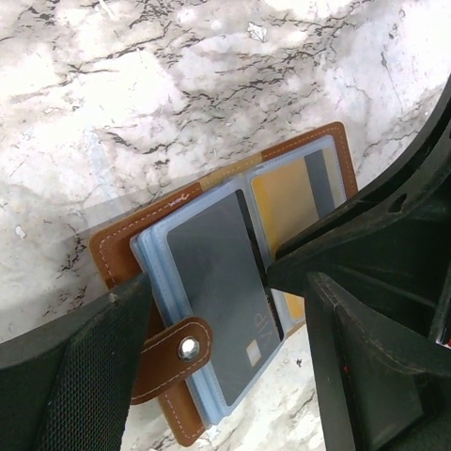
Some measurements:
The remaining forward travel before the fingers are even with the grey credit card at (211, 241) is 3.0 centimeters.
